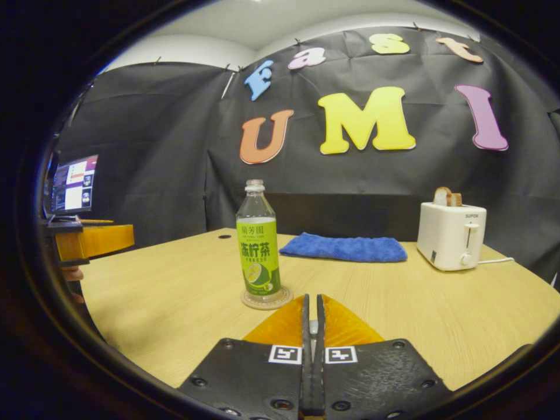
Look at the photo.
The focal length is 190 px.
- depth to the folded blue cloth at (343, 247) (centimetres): 48
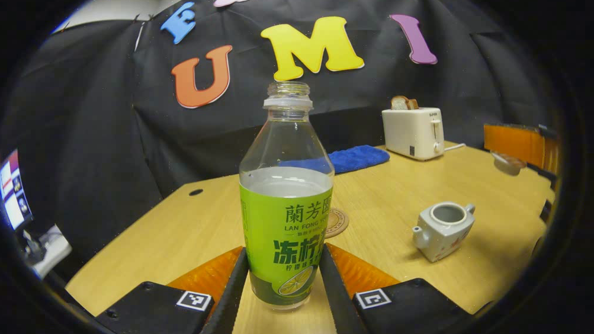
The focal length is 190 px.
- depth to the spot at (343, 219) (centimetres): 26
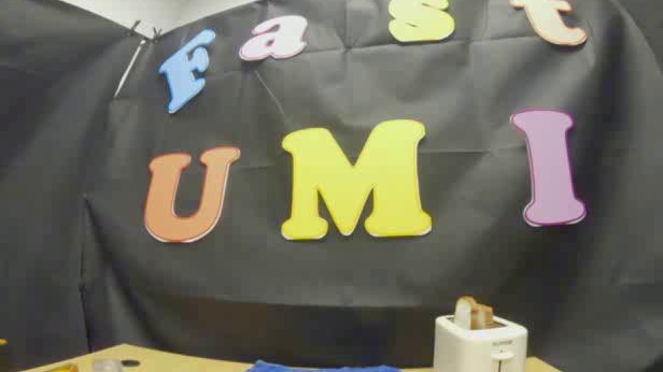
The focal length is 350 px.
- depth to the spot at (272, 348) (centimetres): 71
